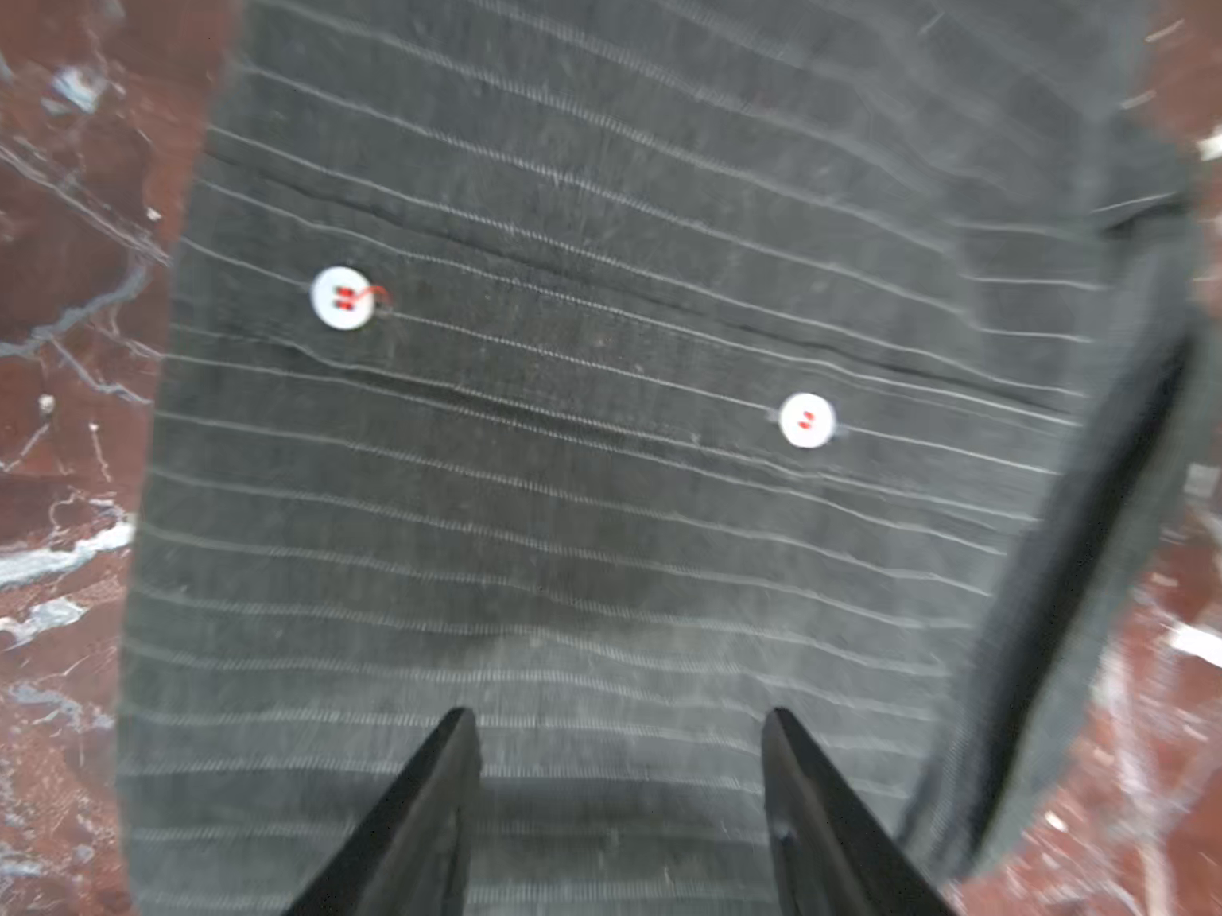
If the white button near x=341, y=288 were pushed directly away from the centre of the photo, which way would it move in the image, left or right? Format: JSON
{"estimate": "left"}
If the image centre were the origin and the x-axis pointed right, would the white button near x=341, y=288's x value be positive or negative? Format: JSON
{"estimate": "negative"}
